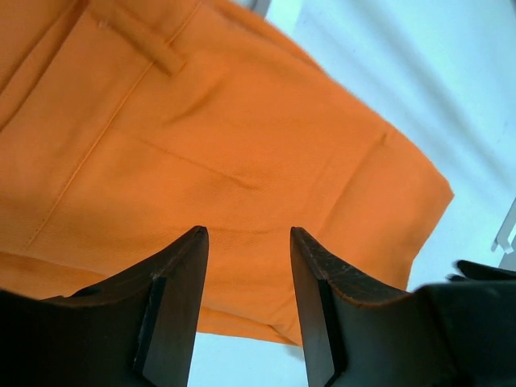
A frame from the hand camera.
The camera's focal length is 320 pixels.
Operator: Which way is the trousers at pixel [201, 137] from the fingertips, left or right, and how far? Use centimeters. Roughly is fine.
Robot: left by 4 cm
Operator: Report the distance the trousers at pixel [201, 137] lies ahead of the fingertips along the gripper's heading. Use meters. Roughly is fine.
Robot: 0.09 m
